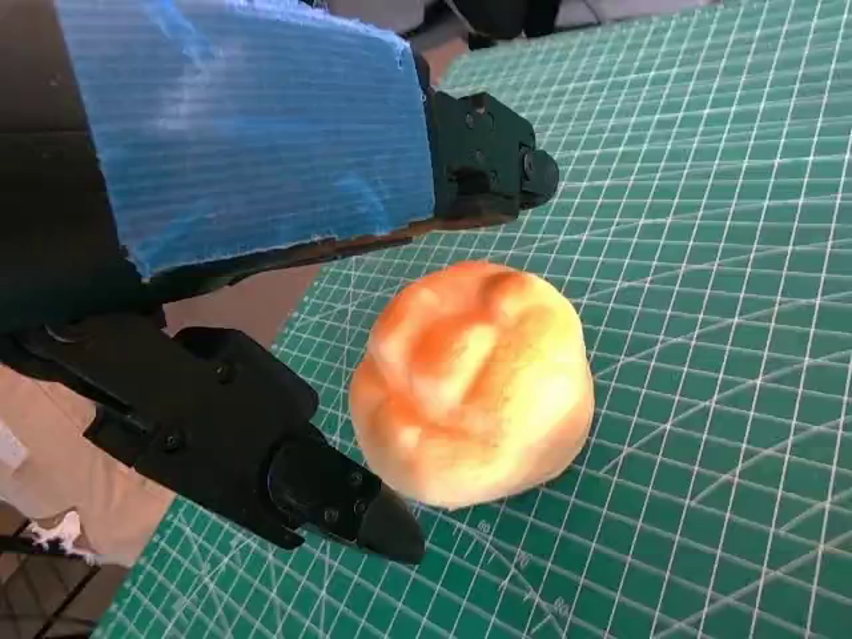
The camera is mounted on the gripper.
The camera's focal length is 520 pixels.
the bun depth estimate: 14.1 cm.
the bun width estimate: 7.3 cm.
